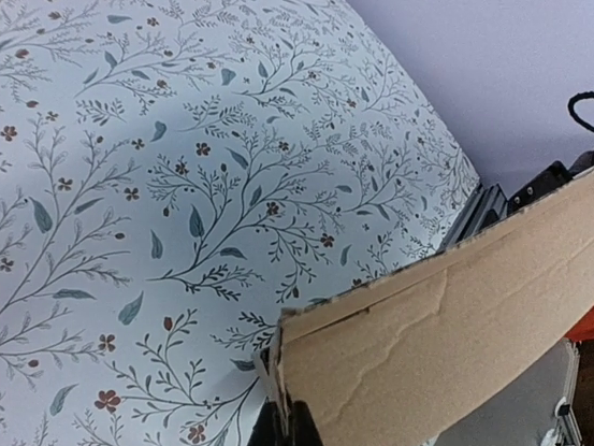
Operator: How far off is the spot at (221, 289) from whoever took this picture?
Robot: 32.1 centimeters or so.
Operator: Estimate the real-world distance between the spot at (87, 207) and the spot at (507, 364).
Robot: approx 31.7 centimeters
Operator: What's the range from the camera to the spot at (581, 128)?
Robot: Looks like 56.7 centimeters.
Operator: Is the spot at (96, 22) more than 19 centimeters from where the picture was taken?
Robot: yes
